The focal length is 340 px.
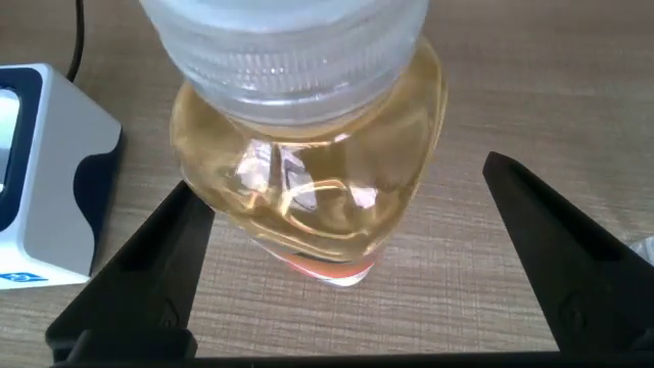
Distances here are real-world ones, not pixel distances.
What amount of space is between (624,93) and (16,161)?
1.271 feet

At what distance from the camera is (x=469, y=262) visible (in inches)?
7.62

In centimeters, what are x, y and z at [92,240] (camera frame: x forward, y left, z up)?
(19.7, 13.9, -3.5)

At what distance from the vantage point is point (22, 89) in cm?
18.5

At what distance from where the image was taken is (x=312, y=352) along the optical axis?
18.0 centimetres

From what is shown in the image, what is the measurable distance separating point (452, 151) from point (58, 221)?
236mm

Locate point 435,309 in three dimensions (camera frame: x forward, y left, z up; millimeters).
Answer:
(184, -61, -70)

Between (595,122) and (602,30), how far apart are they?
90 mm

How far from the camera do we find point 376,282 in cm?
19.3

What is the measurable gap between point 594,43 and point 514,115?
10.1 cm

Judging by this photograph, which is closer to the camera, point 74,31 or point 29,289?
point 29,289

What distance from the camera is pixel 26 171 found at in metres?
0.175

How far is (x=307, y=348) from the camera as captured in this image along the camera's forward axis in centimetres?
17.9

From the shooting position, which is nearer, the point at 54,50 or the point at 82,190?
the point at 82,190

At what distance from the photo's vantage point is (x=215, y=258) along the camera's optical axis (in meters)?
0.201

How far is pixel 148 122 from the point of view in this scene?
236 millimetres
